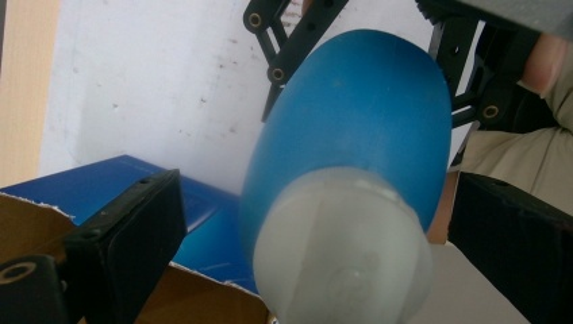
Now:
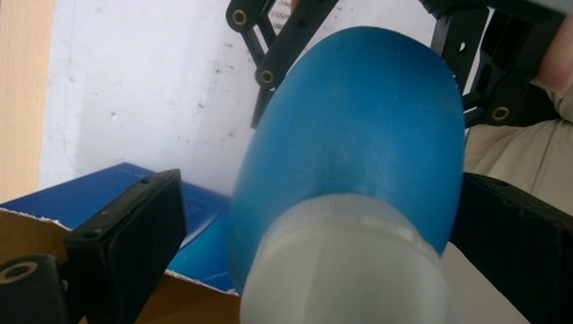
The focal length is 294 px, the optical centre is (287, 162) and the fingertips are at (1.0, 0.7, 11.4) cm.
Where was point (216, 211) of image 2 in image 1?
[216, 204]
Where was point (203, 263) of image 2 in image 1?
[205, 252]
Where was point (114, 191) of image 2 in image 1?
[113, 180]
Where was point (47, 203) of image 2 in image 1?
[46, 189]
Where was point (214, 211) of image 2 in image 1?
[213, 204]
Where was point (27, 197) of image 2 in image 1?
[26, 184]
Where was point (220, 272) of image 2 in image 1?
[220, 262]
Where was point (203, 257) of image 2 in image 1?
[204, 246]
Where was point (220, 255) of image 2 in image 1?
[220, 247]
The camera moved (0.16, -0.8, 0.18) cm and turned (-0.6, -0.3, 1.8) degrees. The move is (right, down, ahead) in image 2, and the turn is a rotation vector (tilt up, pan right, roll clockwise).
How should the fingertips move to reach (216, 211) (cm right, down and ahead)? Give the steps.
Same point in image 1: (216, 204)
Lens distortion: small
With the camera's turn undone = (216, 204) rotated by (0.6, 0.3, -1.8) degrees = (219, 203)
Parallax in y = 203 - 211 = -8 px, too small to triangulate
Estimated depth: about 34.5 cm
Right of the camera = (x - centre x) * depth / focal length = (216 - 287) * 34.5 / 294 = -8.3 cm
Down from the camera = (y - centre y) * depth / focal length = (211 - 162) * 34.5 / 294 = 5.8 cm
Offset = (right, down, depth) - fingertips = (-8.3, 5.8, 34.5) - (1.0, 0.7, 11.4) = (-9.3, 5.1, 23.1) cm
Would closing now pinch that exact spot? no
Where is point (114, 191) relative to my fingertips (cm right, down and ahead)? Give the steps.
Same point in image 1: (113, 180)
Lens distortion: small
With the camera's turn undone = (113, 180) rotated by (0.6, 0.3, -1.8) degrees = (116, 182)
Parallax in y = 182 - 191 = -9 px, too small to triangulate
Estimated depth: about 30.4 cm
Right of the camera = (x - centre x) * depth / focal length = (114 - 287) * 30.4 / 294 = -17.9 cm
Down from the camera = (y - centre y) * depth / focal length = (191 - 162) * 30.4 / 294 = 3.0 cm
Offset = (right, down, depth) - fingertips = (-17.9, 3.0, 30.4) - (1.0, 0.7, 11.4) = (-18.9, 2.3, 19.0) cm
Would closing now pinch that exact spot? no
